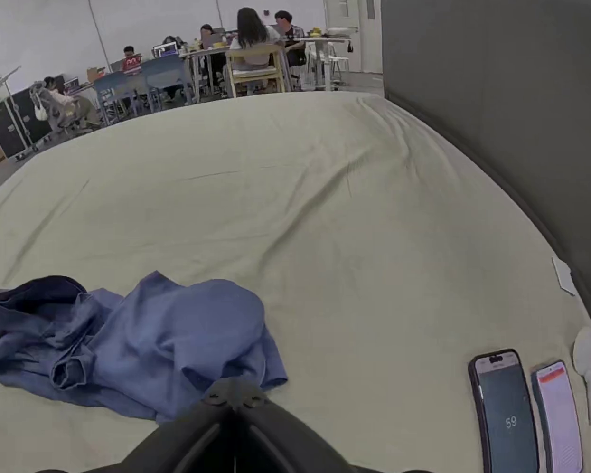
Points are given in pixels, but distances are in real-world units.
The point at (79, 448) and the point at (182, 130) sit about 931 millimeters from each other.
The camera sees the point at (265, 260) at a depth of 370 millimeters.
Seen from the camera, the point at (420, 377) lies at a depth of 245 millimeters.
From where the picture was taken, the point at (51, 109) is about 2423 millimeters away.
